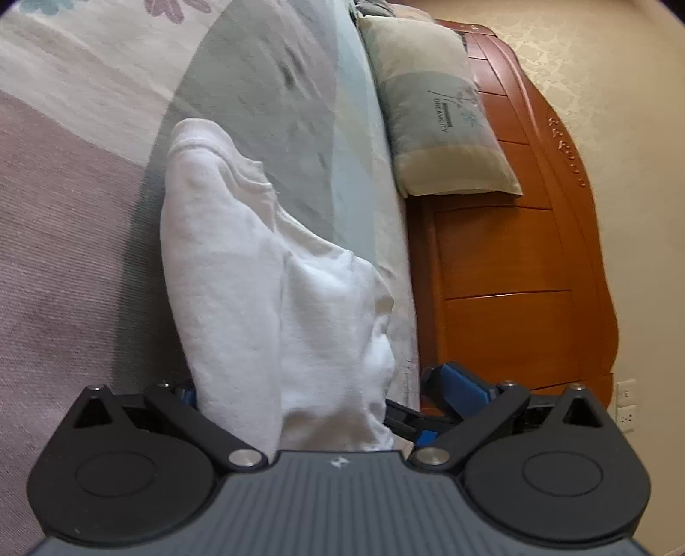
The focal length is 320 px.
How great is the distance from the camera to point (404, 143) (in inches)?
27.01

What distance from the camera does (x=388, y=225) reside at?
60.1 centimetres

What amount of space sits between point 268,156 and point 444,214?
0.626 meters

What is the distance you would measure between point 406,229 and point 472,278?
0.204 metres

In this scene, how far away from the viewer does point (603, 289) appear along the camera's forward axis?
26.94 inches

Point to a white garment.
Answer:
(240,273)

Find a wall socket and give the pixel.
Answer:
[627,406]

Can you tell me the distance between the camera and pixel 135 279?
0.419ft

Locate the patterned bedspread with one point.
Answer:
(64, 256)

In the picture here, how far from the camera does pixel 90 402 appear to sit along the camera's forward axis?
7.1 cm

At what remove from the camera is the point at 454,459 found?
0.197 feet

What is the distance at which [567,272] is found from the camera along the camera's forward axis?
2.305 feet

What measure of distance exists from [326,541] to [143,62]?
22.4 cm

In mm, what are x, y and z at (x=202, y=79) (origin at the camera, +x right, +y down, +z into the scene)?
(-98, -145, 174)

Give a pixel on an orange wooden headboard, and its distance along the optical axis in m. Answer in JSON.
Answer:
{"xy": [513, 256], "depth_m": 0.728}

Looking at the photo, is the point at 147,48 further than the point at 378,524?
Yes

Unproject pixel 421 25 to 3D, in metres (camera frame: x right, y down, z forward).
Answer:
(0.229, -0.750, 0.664)

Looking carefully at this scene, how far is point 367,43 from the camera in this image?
69.4 cm

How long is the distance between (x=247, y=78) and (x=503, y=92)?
3.348 ft

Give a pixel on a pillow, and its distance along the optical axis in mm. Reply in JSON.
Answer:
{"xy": [436, 111], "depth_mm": 650}

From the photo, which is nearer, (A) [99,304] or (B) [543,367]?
(A) [99,304]
